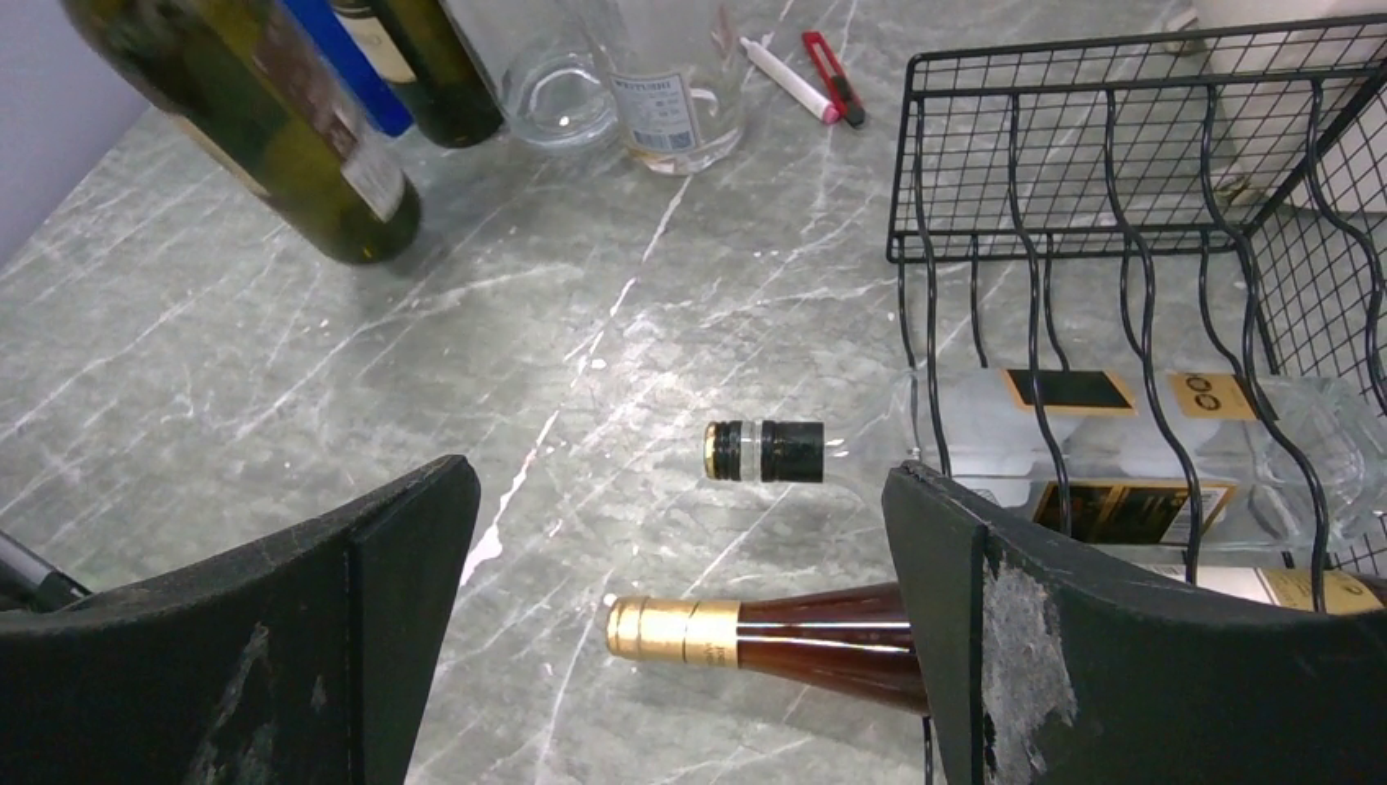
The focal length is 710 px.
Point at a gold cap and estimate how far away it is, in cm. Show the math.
Position in the image: (671, 630)
Endpoints: (607, 629), (736, 634)
Span in the image = √((736 - 607)² + (634 - 629)²) = 129 px
Physical span ≈ 6.0 cm
Depth = focal length · physical span / span in the image = 710 · 6.0 / 129 = 33.0 cm
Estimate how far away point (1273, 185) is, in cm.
36.6
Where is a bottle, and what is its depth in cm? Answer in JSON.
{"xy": [218, 61], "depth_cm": 34.5}
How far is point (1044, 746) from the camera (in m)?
0.080
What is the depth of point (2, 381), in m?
0.515
